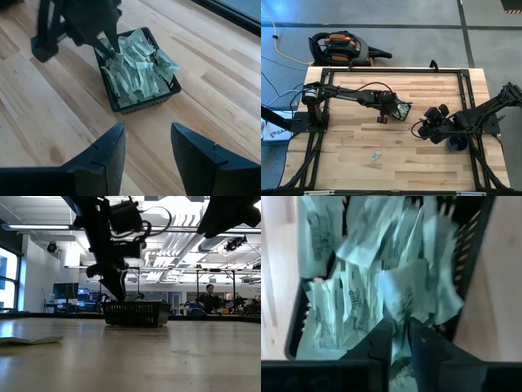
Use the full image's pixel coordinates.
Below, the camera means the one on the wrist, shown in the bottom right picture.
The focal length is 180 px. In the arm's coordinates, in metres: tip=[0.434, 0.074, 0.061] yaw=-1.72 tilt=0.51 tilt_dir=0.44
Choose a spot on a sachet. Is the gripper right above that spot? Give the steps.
Sachet: at (402, 299)
Going straight down, the gripper lands at: (402, 326)
Gap right in the picture ≈ 0.002 m
Gap up in the picture ≈ 0.016 m
Picture right, in the arm's axes = (cos(yaw), sin(yaw)) = (cos(-1.72), sin(-1.72)) = (-0.149, -0.989)
Picture up, in the arm's axes = (-sin(yaw), cos(yaw)) = (0.989, -0.149)
Move = gap right * picture right + gap up * picture up = 0.002 * (-0.149, -0.989) + 0.016 * (0.989, -0.149) = (0.016, -0.004) m
Target = tip + move = (0.434, 0.074) + (0.016, -0.004) = (0.450, 0.070) m
Length of the move = sqrt(0.016^2 + (-0.004)^2) = 0.016 m
Lined up (within 0.02 m)? 0.016 < 0.02, so yes
